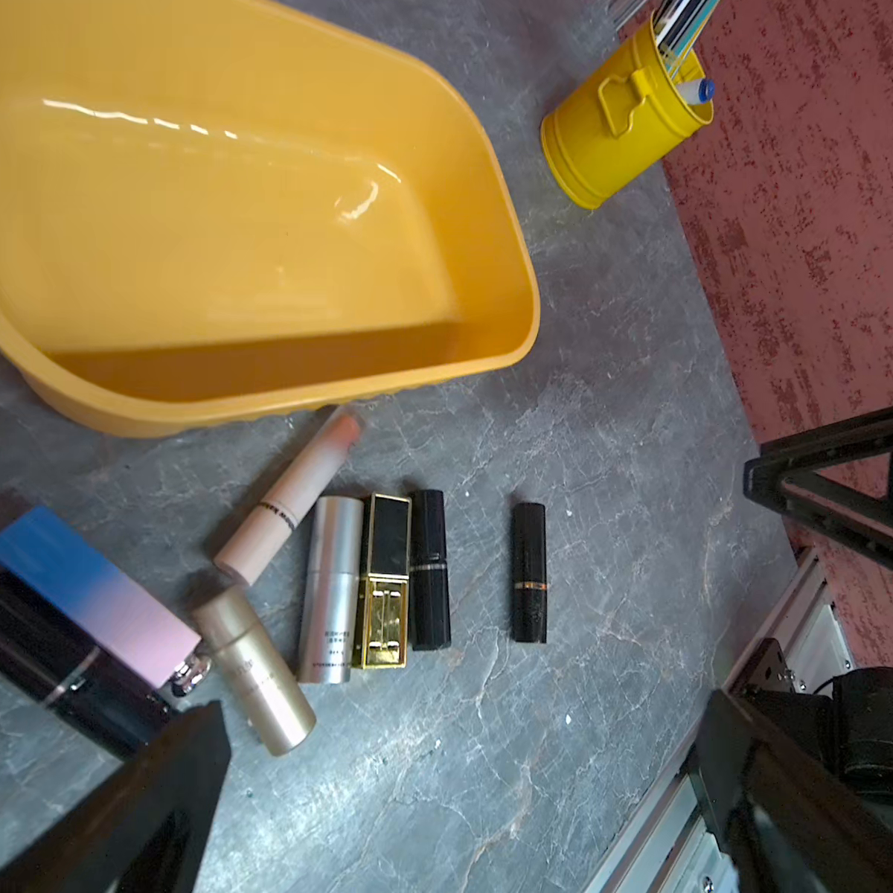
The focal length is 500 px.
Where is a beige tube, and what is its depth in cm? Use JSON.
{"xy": [254, 667], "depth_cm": 19.5}
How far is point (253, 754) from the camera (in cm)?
20.4
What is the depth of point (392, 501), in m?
0.248
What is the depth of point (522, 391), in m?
0.366
